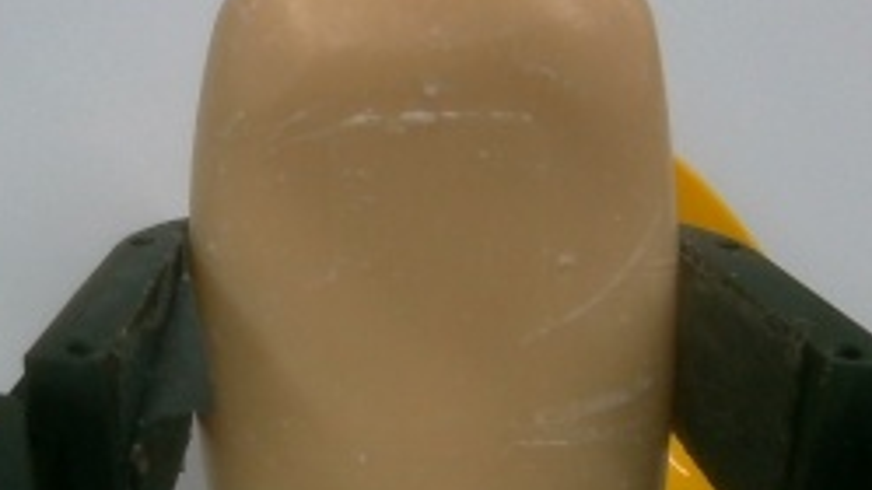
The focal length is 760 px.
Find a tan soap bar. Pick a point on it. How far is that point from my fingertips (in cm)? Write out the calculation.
Where the fingertips would meet: pixel (412, 264), depth ~ 11.2 cm
Tan soap bar: pixel (432, 229), depth ~ 8.0 cm
Forward = object depth - fingertip depth = 8.0 - 11.2 = -3.2 cm
Right of the fingertips ~ 0.0 cm
Down from the fingertips ~ -0.6 cm
Straight-line distance = sqrt(forward**2 + right**2 + down**2) = sqrt((-3.2)**2 + 0.0**2 + (-0.6)**2) = 3.3 cm
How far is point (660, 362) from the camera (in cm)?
8.6
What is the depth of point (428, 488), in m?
0.082
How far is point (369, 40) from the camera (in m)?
0.077
